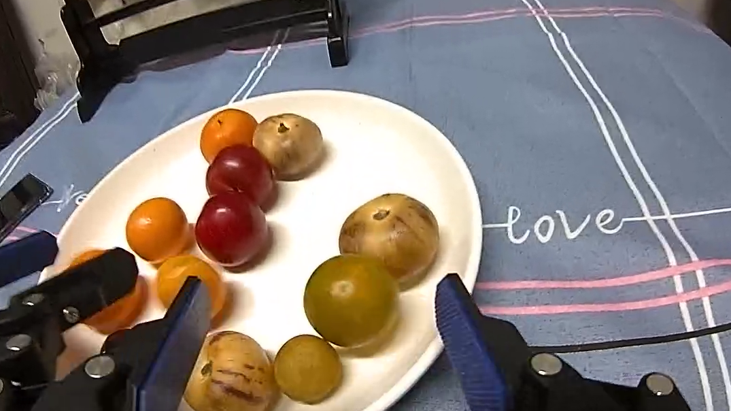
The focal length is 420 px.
Operator: how wide is the greenish-yellow orange, more than 1 centimetre? (Y/N)
Robot: Y
Operator: I need to know which of the white plate and the greenish-yellow orange is farther from the camera.
Robot: the white plate
